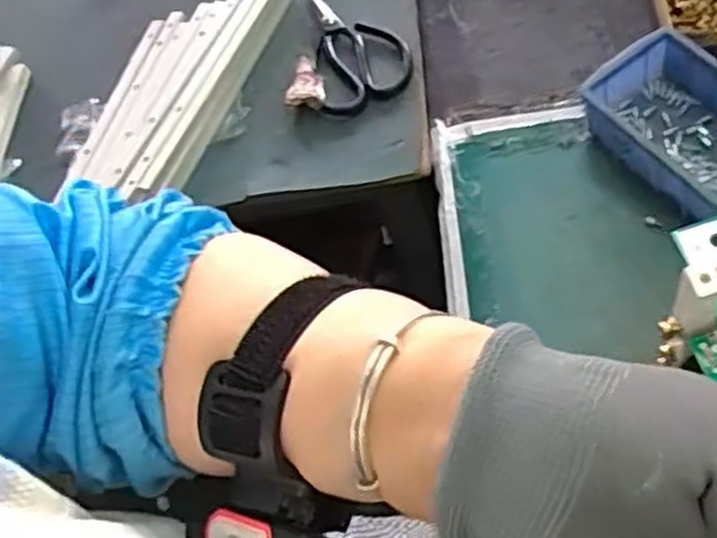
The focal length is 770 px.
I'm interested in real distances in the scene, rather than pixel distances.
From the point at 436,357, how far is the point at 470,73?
0.46 metres

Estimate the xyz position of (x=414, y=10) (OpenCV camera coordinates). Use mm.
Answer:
(57, -246, 712)

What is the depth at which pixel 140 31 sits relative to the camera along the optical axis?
784 mm

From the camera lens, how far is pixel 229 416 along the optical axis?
0.27 m

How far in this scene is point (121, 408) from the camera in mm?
297

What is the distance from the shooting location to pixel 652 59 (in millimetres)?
568

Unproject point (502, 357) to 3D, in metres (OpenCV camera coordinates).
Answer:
(0.044, 0.026, 0.227)

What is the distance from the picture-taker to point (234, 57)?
70.0 cm

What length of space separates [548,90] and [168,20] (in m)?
0.37

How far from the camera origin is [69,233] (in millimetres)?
309

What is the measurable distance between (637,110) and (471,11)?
0.613 ft

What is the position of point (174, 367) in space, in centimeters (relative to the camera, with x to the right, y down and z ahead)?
(-6.2, 3.4, 29.1)

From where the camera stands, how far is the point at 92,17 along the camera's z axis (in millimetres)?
828

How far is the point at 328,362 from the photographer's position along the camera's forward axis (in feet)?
0.84

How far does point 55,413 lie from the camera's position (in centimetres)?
29.9
